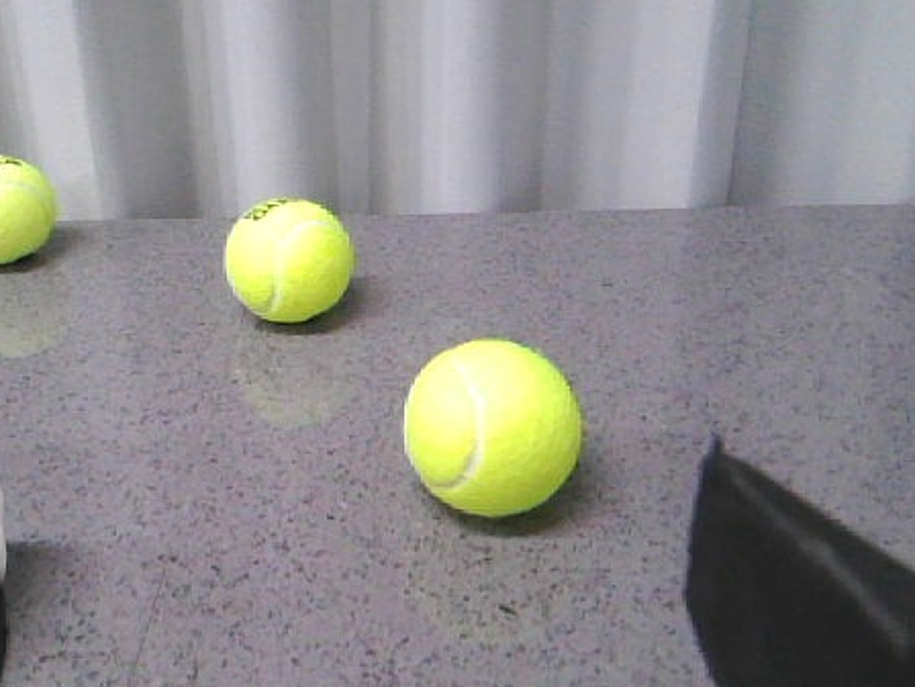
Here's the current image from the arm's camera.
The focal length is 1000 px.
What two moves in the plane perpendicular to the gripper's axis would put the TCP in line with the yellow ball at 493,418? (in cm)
5.6cm right, 10.8cm down
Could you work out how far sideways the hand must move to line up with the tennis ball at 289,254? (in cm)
2.5cm left
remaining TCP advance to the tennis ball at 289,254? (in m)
About 0.385m
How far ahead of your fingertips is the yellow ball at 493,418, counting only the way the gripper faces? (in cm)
About 22.4cm
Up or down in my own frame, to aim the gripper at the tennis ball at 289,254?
Down
